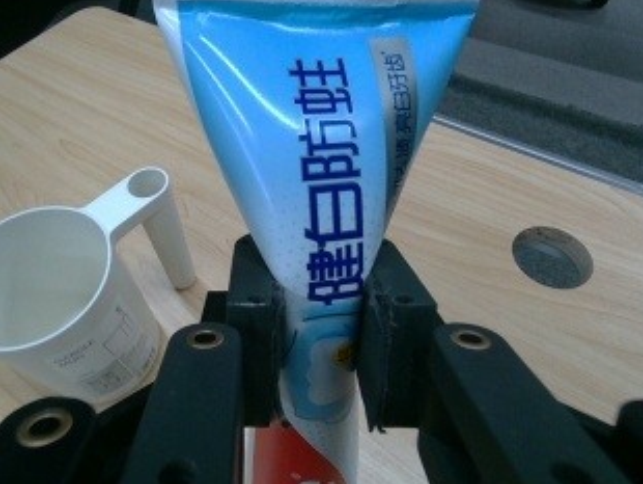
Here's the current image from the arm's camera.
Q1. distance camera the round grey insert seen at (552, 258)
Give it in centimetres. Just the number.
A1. 30.1

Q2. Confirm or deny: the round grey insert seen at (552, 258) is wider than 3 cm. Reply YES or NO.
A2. YES

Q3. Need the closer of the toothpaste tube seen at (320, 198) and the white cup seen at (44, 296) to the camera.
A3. toothpaste tube

